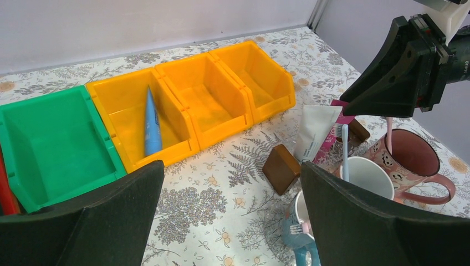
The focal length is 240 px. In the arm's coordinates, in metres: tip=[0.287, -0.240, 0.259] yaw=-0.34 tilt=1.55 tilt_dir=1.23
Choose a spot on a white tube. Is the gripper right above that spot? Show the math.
White tube: at (320, 116)
Going straight down, the gripper lands at: (205, 255)
Gap right in the image ≈ 0.129 m
Gap up in the image ≈ 0.138 m
Image right, in the arm's axes = (cos(yaw), sin(yaw)) = (cos(-0.34), sin(-0.34)) = (0.943, -0.333)
Image up, in the arm's axes = (-sin(yaw), cos(yaw)) = (0.333, 0.943)
Move = gap right · image right + gap up · image up = 0.129 · (0.943, -0.333) + 0.138 · (0.333, 0.943) = (0.168, 0.087) m
Goal = tip + move = (0.287, -0.240) + (0.168, 0.087) = (0.455, -0.153) m
Distance to move = √(0.168² + 0.087²) = 0.189 m
Lined up (within 0.02 m)? 0.189 ≥ 0.02, so no
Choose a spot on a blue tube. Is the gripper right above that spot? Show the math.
Blue tube: at (152, 124)
Going straight down, the gripper lands at: (205, 255)
Gap right in the image ≈ -0.113 m
Gap up in the image ≈ 0.199 m
Image right, in the arm's axes = (cos(yaw), sin(yaw)) = (cos(-0.34), sin(-0.34)) = (0.943, -0.333)
Image up, in the arm's axes = (-sin(yaw), cos(yaw)) = (0.333, 0.943)
Move = gap right · image right + gap up · image up = -0.113 · (0.943, -0.333) + 0.199 · (0.333, 0.943) = (-0.040, 0.225) m
Goal = tip + move = (0.287, -0.240) + (-0.040, 0.225) = (0.247, -0.015) m
Distance to move = √((-0.040)² + 0.225²) = 0.229 m
Lined up (within 0.02 m)? 0.229 ≥ 0.02, so no
